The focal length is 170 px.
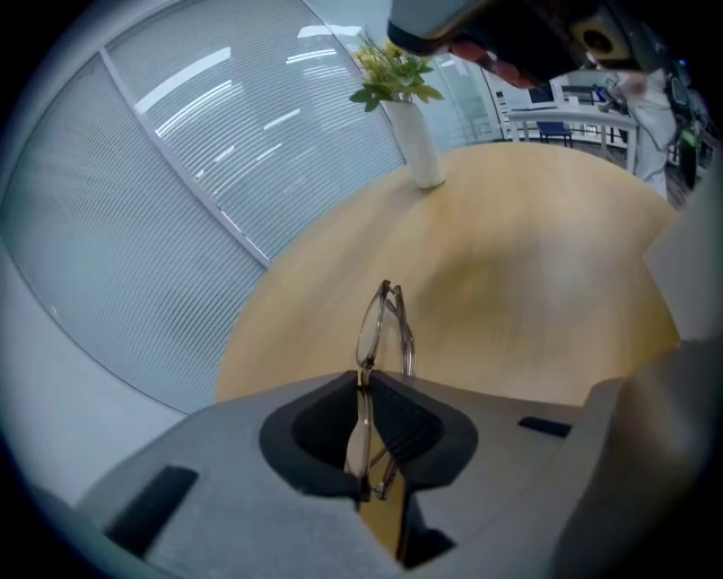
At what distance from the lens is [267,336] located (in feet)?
0.870

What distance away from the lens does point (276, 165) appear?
23.36 inches

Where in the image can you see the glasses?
(371, 330)

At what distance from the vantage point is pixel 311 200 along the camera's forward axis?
73.1 cm

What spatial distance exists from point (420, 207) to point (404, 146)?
0.482 feet

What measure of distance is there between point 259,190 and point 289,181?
0.457 feet

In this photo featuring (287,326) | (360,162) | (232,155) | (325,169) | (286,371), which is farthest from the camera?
(360,162)

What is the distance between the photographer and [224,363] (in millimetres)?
293

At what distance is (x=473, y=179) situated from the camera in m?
0.265

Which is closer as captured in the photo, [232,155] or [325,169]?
[232,155]

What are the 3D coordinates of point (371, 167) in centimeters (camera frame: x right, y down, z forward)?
(5.0, -67.5, 83.1)

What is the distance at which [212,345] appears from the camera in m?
0.661

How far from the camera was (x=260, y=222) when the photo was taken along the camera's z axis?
0.645 m

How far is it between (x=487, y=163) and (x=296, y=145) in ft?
2.466

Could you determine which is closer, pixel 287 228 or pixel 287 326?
pixel 287 326

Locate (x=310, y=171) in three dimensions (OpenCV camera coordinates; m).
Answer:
(-0.240, -0.544, 0.678)

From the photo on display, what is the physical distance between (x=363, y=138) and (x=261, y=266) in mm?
851

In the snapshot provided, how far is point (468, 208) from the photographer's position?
216mm
